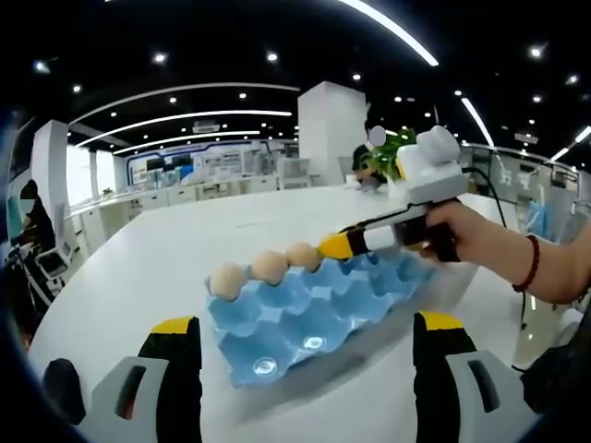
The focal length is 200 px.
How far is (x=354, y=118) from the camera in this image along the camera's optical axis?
3.433 m

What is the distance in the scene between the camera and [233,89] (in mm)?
3459

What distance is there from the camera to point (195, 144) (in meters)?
5.321

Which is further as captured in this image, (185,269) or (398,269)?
(185,269)

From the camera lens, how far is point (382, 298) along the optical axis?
0.158 meters

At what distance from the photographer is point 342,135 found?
340.2 cm

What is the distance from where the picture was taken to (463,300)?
6.81 inches

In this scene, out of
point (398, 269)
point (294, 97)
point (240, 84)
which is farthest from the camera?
point (294, 97)

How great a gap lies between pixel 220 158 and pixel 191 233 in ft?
20.702

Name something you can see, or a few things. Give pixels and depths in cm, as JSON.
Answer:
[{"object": "blue egg tray", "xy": [319, 309], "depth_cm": 15.1}, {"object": "green plant", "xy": [388, 157], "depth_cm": 78.8}]

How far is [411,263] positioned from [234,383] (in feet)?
0.762

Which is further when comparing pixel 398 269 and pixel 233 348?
pixel 398 269

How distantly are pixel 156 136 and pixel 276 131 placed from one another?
4.158 m

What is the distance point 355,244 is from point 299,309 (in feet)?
0.286

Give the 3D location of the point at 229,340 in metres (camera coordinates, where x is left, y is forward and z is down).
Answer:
(0.054, 0.120, 0.084)

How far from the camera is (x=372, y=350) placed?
0.140m

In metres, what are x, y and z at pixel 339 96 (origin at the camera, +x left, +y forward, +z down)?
(-0.705, 3.176, -2.520)

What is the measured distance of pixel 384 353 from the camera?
13.3cm
